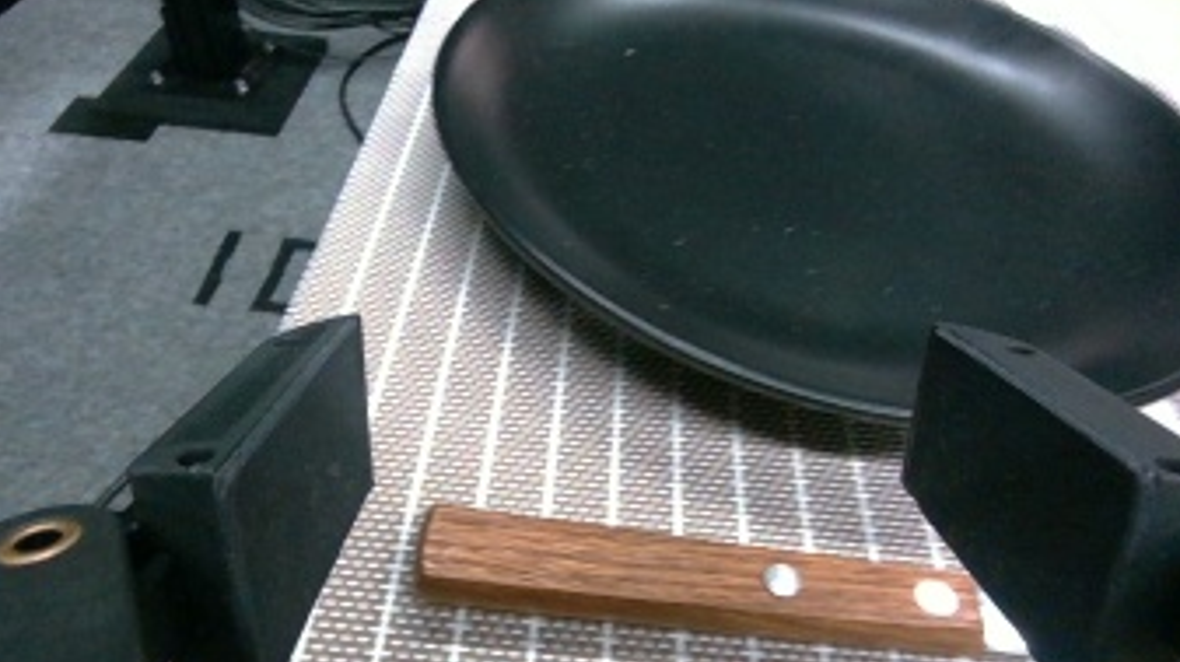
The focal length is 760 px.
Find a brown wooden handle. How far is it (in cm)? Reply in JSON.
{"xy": [568, 569], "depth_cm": 12.4}
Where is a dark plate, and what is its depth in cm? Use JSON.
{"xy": [803, 159], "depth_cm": 22.2}
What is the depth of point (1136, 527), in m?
0.066
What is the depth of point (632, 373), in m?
0.170
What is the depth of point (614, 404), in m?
0.163
